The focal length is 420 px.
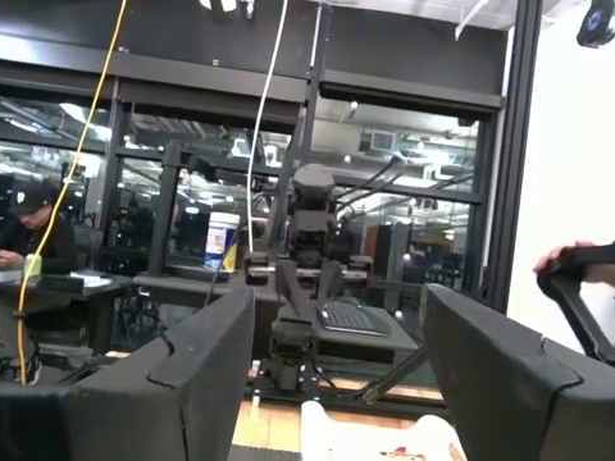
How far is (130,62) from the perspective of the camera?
2.55 meters

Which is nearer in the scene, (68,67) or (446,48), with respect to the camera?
(68,67)

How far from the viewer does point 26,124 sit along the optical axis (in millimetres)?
3163

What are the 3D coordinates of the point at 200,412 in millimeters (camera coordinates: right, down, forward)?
(-17, 29, 65)

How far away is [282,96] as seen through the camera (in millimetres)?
2630

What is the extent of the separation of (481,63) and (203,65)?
1.85m

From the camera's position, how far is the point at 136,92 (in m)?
2.60

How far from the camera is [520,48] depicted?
2.595 feet

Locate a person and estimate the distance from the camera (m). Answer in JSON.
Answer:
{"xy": [35, 218], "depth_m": 2.575}

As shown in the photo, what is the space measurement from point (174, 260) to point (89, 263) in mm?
2208

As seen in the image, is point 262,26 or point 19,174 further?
point 19,174

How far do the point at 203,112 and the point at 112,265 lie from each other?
4.805ft

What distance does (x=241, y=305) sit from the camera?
92mm

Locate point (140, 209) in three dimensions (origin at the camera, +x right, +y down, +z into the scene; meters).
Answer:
(-1.330, -0.168, 3.257)

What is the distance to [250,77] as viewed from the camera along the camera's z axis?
8.561 ft

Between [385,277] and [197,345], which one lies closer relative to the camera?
[197,345]

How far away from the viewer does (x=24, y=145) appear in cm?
314.2

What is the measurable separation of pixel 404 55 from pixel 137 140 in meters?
1.96
